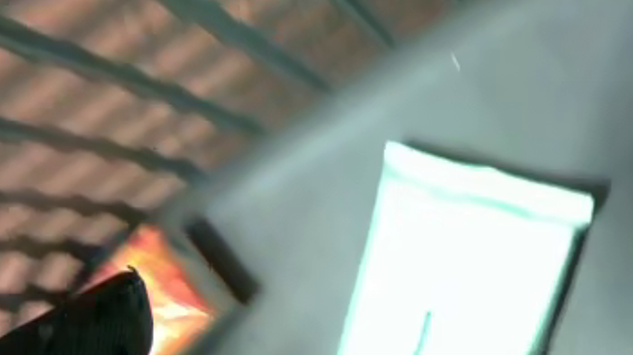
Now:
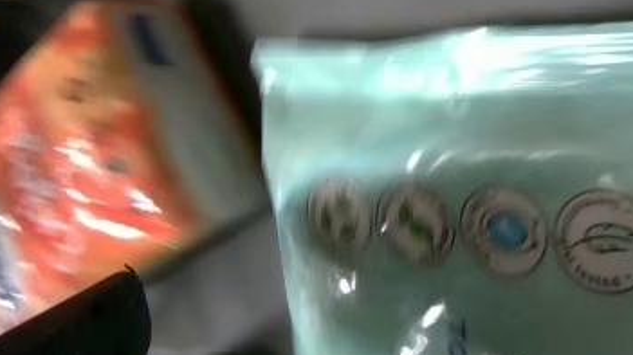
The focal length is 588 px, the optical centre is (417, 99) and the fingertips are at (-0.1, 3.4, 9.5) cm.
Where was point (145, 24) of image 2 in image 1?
[171, 235]
